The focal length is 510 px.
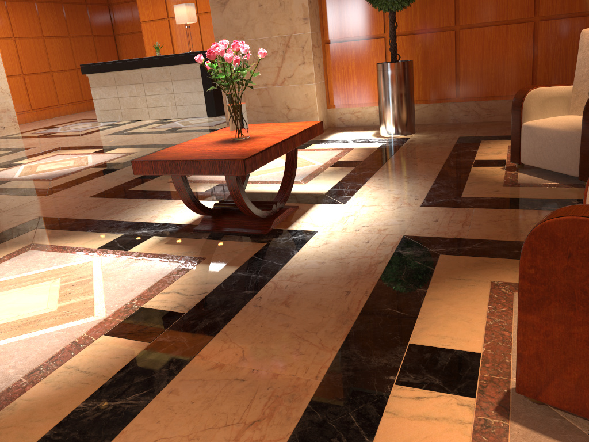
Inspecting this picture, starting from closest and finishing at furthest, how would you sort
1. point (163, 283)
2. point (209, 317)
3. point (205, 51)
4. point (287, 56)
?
point (209, 317) → point (163, 283) → point (287, 56) → point (205, 51)

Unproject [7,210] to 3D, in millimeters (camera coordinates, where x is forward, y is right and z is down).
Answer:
(4202, -2368, 85)

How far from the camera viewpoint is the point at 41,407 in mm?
1678

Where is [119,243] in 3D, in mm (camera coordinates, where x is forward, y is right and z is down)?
(3145, -1081, 266)

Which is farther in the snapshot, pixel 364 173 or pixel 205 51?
pixel 205 51

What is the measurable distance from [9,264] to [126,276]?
876 millimetres

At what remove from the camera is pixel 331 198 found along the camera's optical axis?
3598mm

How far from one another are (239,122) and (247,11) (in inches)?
145

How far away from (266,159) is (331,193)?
3.46 ft

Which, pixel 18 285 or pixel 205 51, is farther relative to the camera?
pixel 205 51

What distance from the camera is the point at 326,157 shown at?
490 cm

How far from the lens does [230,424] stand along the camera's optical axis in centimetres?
151

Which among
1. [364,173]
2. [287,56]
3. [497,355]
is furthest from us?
[287,56]

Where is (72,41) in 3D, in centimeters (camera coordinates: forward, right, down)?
(1283, -558, -400)

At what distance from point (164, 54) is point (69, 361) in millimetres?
10889

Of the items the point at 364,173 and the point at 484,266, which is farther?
the point at 364,173

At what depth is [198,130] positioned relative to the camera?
7.69m

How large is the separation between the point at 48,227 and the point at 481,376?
312 cm

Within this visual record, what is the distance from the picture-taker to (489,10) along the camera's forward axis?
552cm

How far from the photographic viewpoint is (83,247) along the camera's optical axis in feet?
10.3

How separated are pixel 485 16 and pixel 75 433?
5562 millimetres

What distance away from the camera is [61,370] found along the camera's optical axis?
187cm

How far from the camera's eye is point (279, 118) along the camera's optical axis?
21.4ft
